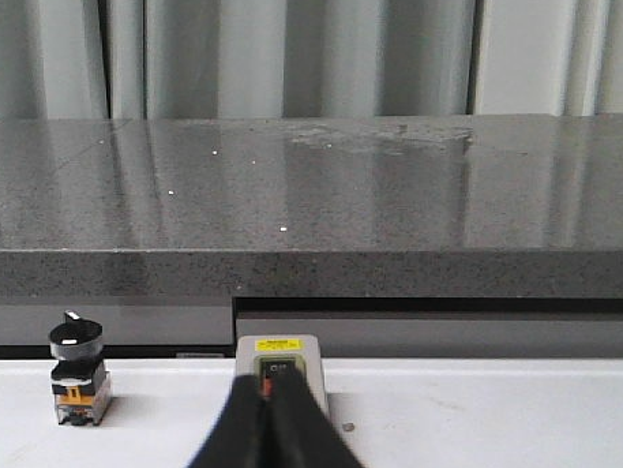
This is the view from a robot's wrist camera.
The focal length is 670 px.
How far does pixel (94, 289) lie from the point of view of this shot?
=> Approximately 511mm.
For this image, is the camera closer to pixel (361, 92) or not, when compared with pixel (562, 242)? Yes or no?
=> No.
depth check: pixel (604, 247) vs pixel (82, 42), which is farther
=> Pixel (82, 42).
Pixel (469, 53) closer than 500mm to the lens? Yes or no?
=> No.
